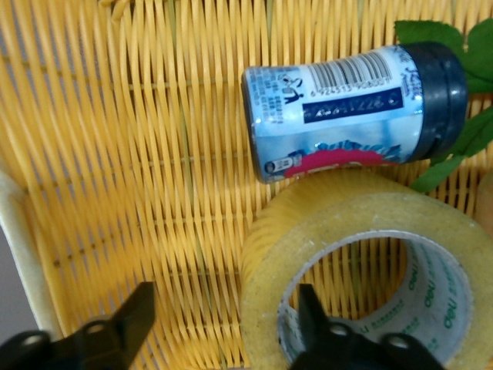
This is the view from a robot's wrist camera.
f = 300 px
Query: In the camera view, which way is the yellow tray near (129, 185) from the tape near (331, 210): left or right?
Result: Left
Query: To get the small bottle near (387, 105) to the yellow tray near (129, 185), which way does it have to go in the frame: down or up?
Result: Down
Query: Is the small bottle near (387, 105) positioned on the right of my jaws? Write 1 for yes and 0 for no.
Result: 1
Query: In the image, is the small bottle near (387, 105) down or up with respect to the tape near (331, 210)?
Result: Up
Query: The yellow tray near (129, 185) stays put; to reach it, must the small bottle near (387, 105) move farther from the camera or closer to it?
Result: Farther
